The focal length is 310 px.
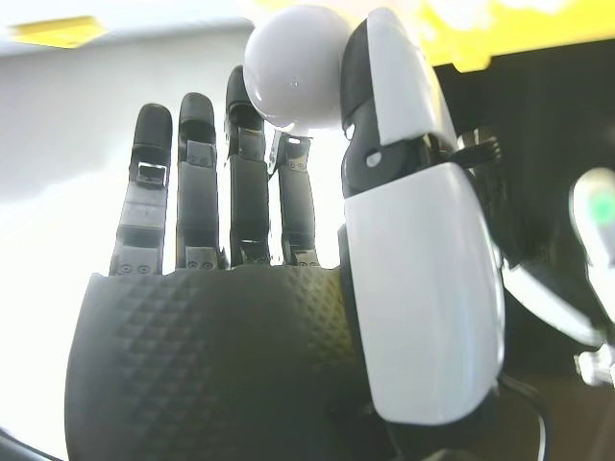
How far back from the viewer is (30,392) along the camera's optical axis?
325mm

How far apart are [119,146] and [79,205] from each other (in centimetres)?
7.5

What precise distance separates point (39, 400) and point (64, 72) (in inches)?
14.08

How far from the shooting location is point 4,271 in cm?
29.3

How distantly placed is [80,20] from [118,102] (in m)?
0.123

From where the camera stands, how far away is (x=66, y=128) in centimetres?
29.3

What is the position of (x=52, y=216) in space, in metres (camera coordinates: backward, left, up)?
(-0.303, 0.266, 0.023)

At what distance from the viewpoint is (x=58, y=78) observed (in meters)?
0.281

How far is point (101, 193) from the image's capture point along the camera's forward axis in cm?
31.9

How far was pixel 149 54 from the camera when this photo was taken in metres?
0.314

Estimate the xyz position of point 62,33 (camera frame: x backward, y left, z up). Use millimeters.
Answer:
(-194, 166, 139)

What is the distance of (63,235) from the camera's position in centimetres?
31.1

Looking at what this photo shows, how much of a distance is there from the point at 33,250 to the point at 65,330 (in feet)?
0.318

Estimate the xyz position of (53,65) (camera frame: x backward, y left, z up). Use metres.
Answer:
(-0.277, 0.246, 0.166)

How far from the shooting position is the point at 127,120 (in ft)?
1.040

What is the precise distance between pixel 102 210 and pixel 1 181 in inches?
3.46

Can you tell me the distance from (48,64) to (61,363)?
0.316 metres

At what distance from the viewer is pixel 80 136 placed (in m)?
0.300
